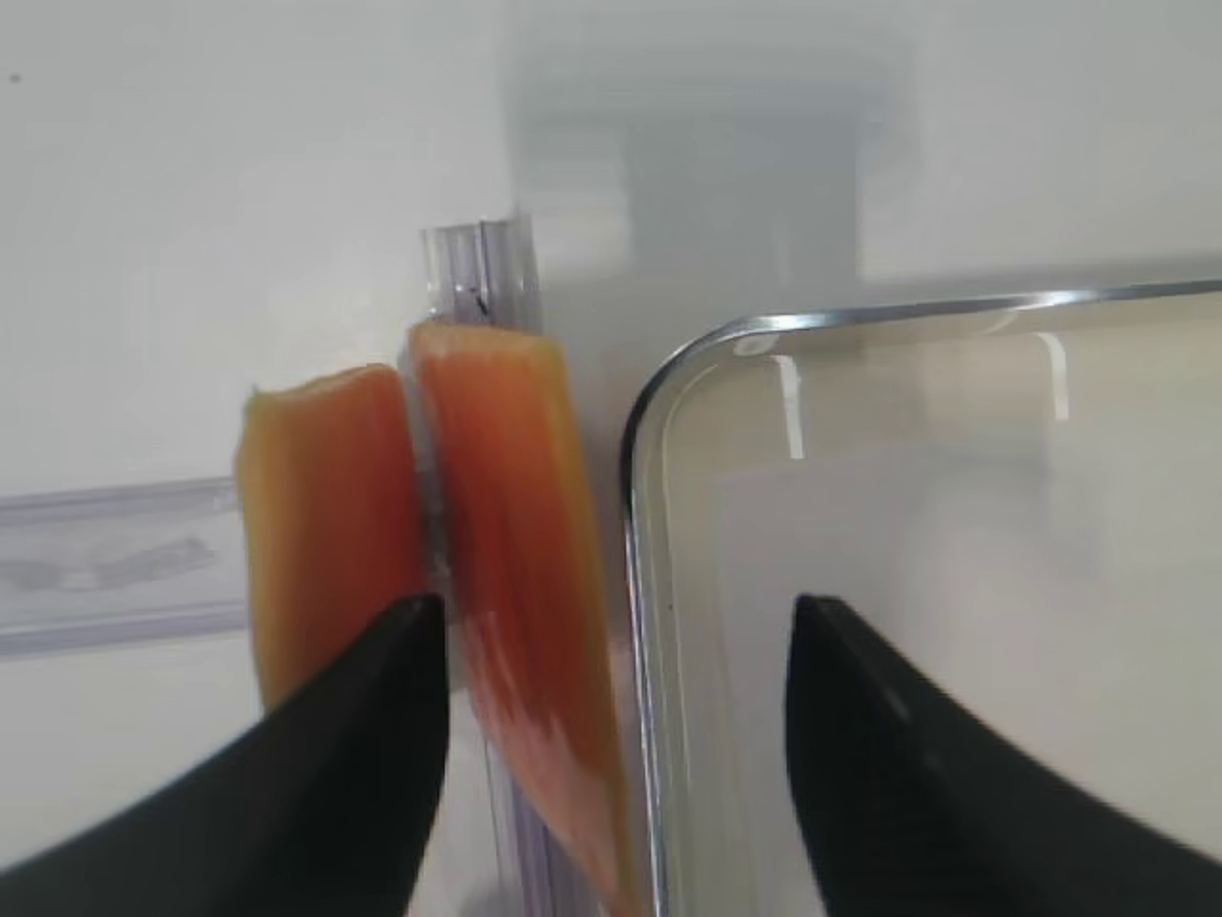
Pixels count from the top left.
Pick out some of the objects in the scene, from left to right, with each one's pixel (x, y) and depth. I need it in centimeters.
- clear plastic strip: [81, 570]; 20.8 cm
- orange block: [325, 467]; 12.7 cm
- clear plastic strip: [484, 272]; 20.1 cm
- metal tray: [1022, 495]; 22.0 cm

